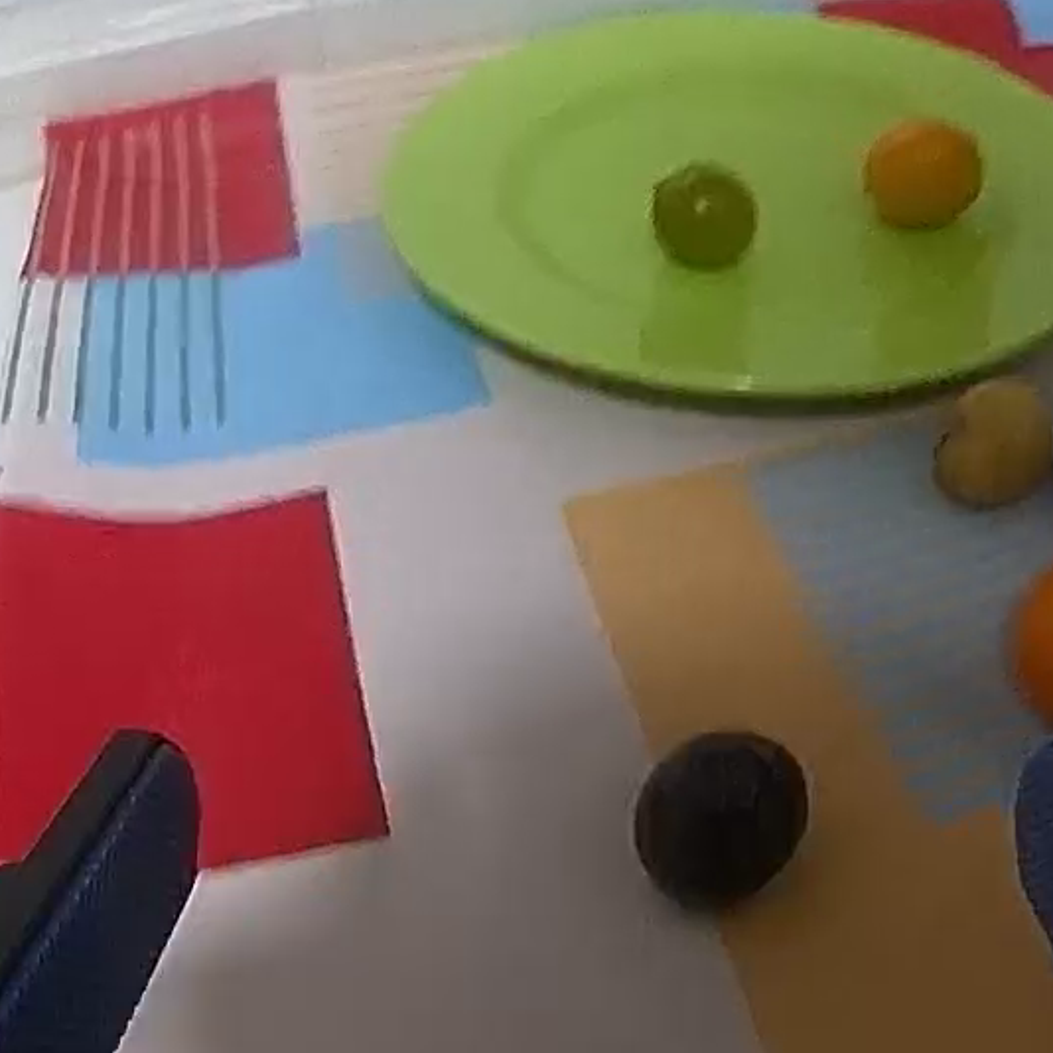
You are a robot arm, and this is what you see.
Measure the width of the dark round fruit @ <724, 797> from the image. Measure in cm. Answer in a sentence. -> From the image, the width of the dark round fruit @ <724, 797> is estimated at 2.8 centimetres.
Tell me how far into the scene the green plate @ <517, 192> sits, measured from the camera. Measure in cm. Answer in a sentence. -> From the lens, the green plate @ <517, 192> is about 35.5 centimetres away.
Can you estimate how far the green plate @ <517, 192> is from the dark round fruit @ <724, 797> (cm)? Answer in a sentence. -> distance from the dark round fruit @ <724, 797> to the green plate @ <517, 192> is roughly 21.8 centimetres
What's the camera's distance to the dark round fruit @ <724, 797> (cm)? Answer in a sentence. -> The dark round fruit @ <724, 797> has a depth from the camera of 18.3 centimetres.
